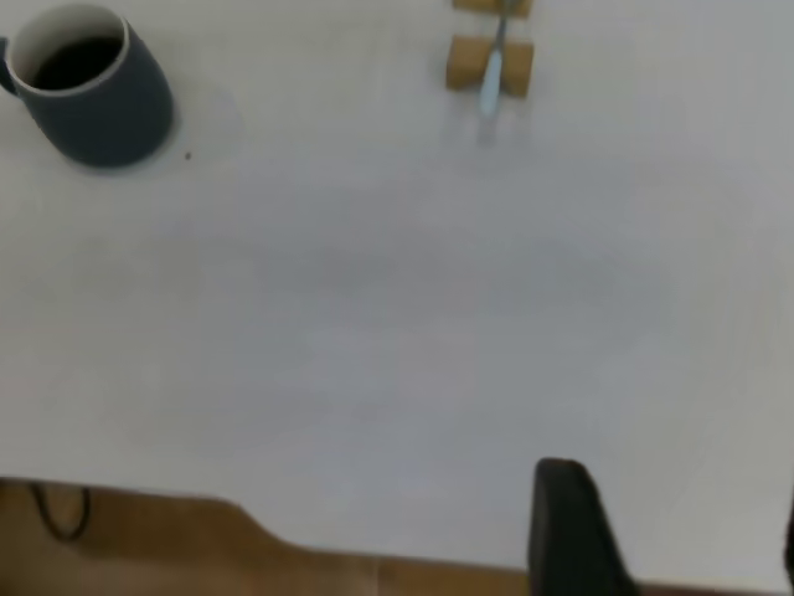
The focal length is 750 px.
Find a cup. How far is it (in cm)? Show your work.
Position in the image: (106, 106)
Opposite edges: (40, 128), (140, 39)
Span in pixels = sqrt((140 - 40)^2 + (128 - 39)^2) = 134 px
Actual span ≈ 9.0 cm
Depth = focal length * actual span / span in pixels = 750 * 9.0 / 134 = 50.4 cm
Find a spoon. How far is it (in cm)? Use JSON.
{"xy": [491, 78], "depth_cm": 54.1}
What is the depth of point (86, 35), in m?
0.529
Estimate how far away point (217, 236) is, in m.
0.528
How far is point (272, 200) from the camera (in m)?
0.537
